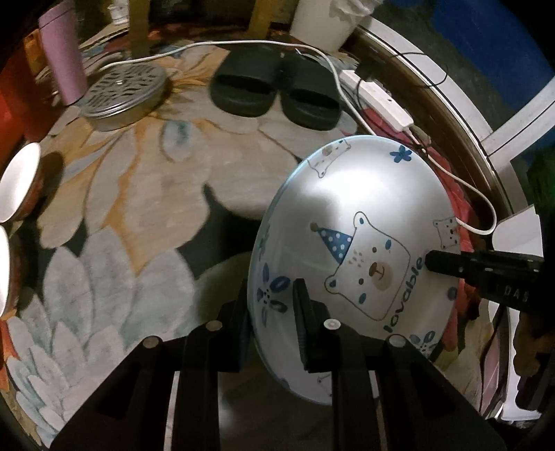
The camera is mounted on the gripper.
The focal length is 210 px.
**Nearer to camera: point 371,355, or point 383,79?**
Point 371,355

**Can you tell how far point 424,87 is from the camera in cm? A rough figure will do.**
Around 37 centimeters

**camera to point 224,245 distance pls
[cm] A rough figure will do.**
Around 20 centimeters

**does the camera sit more than 10 centimeters from point 237,334**
Nope

**Which has more distance from the camera: point 274,54 or point 383,145?**
Point 274,54

